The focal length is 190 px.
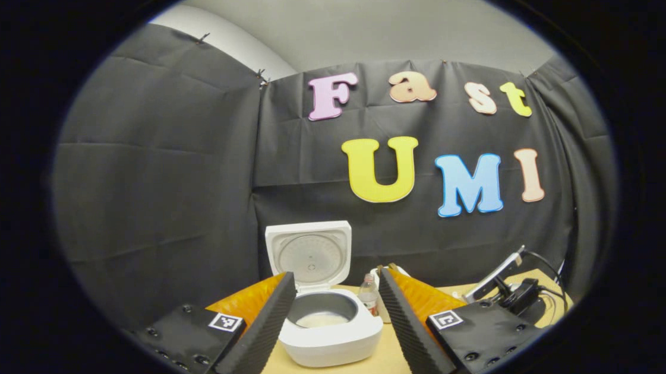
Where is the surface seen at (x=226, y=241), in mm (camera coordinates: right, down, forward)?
(-533, 306, 807)

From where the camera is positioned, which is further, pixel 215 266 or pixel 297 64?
pixel 297 64

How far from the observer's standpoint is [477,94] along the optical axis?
69.4 cm

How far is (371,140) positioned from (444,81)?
614 mm

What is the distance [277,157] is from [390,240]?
768mm

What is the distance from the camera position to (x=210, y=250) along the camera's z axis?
27.85 inches

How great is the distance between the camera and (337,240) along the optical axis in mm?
556

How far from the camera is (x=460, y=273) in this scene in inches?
27.49

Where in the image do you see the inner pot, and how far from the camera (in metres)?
[322, 310], 0.555 metres

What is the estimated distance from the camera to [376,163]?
870 millimetres

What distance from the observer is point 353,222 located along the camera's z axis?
0.880 metres

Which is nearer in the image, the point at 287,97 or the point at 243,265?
the point at 243,265

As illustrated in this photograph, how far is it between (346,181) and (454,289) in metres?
0.815

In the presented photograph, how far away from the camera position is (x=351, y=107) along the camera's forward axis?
917 millimetres

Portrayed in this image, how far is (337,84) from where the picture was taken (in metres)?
0.956

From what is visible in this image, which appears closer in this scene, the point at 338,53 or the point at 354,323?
the point at 354,323

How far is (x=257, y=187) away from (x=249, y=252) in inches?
16.70

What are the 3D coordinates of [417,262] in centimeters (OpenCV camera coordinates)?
(40.4, 41.1, 77.9)
